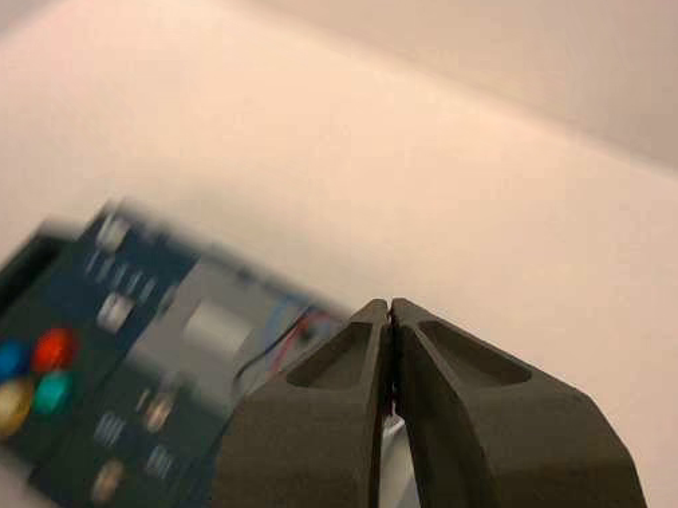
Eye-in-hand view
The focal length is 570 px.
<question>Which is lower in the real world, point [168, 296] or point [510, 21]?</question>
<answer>Point [168, 296] is lower.</answer>
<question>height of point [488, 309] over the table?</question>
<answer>It's 0 millimetres up.</answer>
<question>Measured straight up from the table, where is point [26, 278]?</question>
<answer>It's 72 millimetres up.</answer>
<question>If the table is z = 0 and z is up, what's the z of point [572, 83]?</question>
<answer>It's 62 millimetres up.</answer>
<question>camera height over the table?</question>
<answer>It's 499 millimetres up.</answer>
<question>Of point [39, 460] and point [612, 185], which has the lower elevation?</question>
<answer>It's point [612, 185].</answer>
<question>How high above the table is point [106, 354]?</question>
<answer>It's 85 millimetres up.</answer>
